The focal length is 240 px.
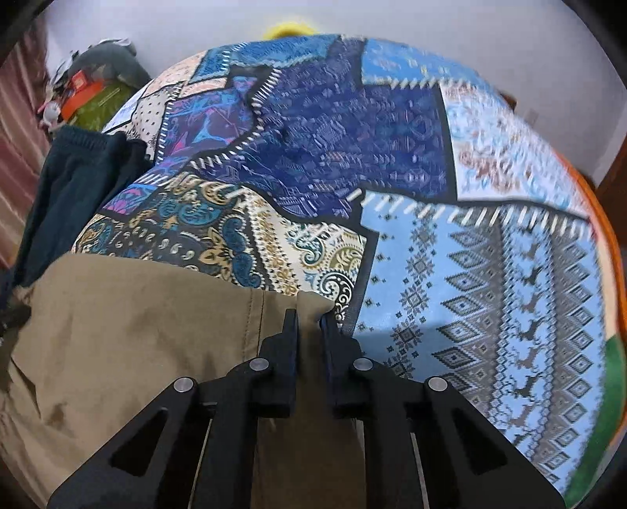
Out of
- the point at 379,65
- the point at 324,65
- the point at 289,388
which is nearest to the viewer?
the point at 289,388

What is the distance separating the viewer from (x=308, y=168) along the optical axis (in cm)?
19.4

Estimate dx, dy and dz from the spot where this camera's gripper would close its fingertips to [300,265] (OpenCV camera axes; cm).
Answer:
(-0.4, -3.3, 1.0)

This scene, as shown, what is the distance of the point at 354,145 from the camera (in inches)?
7.58

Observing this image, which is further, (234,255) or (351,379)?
(234,255)

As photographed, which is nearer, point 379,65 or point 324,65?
point 379,65

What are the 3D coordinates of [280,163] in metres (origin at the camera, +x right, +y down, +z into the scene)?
(-0.022, -0.082, 0.196)

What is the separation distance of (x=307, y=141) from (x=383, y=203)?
103 millimetres

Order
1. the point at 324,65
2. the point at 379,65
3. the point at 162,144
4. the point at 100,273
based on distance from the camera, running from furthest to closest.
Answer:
the point at 162,144 → the point at 324,65 → the point at 379,65 → the point at 100,273

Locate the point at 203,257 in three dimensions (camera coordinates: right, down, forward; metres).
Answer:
(-0.054, -0.001, 0.121)

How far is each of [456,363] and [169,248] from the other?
0.537ft

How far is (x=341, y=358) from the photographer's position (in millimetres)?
83

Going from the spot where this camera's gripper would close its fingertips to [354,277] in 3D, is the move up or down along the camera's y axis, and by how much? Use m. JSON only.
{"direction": "up", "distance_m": 0.027}

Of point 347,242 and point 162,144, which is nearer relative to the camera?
point 347,242

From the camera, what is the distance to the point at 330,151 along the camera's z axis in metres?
0.197

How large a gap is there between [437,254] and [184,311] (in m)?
0.139

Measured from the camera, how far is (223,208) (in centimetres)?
13.7

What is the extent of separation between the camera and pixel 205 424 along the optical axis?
2.39 inches

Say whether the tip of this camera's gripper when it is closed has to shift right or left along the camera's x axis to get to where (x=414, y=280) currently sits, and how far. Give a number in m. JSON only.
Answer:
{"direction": "right", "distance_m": 0.061}

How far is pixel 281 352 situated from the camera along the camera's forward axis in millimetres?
86

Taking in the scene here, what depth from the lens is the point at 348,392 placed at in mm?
68

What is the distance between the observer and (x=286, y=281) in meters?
0.135

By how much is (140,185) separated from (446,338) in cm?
24.0

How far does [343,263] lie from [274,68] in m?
0.300

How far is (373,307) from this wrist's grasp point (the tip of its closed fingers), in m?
0.038

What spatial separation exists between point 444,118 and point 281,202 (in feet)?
0.531

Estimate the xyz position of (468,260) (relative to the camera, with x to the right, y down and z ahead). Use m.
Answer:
(0.095, 0.001, 0.120)
